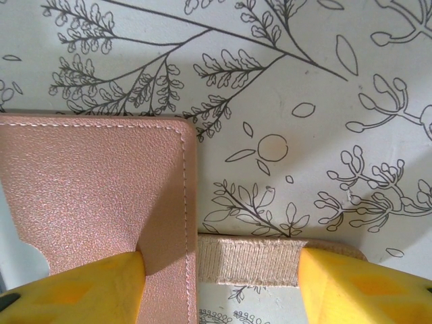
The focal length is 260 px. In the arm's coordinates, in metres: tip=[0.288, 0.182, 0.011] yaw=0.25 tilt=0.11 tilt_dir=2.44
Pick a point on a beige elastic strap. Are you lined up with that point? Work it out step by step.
Beige elastic strap: at (249, 260)
Where the gripper would land: (221, 258)
Gap right in the picture ≈ 0.010 m
Gap up in the picture ≈ -0.002 m
Picture right, in the arm's axes = (cos(yaw), sin(yaw)) = (cos(0.25), sin(0.25)) = (0.969, 0.247)
Picture up, in the arm's axes = (-sin(yaw), cos(yaw)) = (-0.247, 0.969)
Move = gap right × picture right + gap up × picture up = 0.010 × (0.969, 0.247) + (-0.002) × (-0.247, 0.969) = (0.010, 0.001) m
New position = tip + move = (0.288, 0.182) + (0.010, 0.001) = (0.298, 0.183) m
Length of the move = √(0.010² + 0.001²) = 0.010 m
Lined up (within 0.02 m)? 0.010 < 0.02, so yes
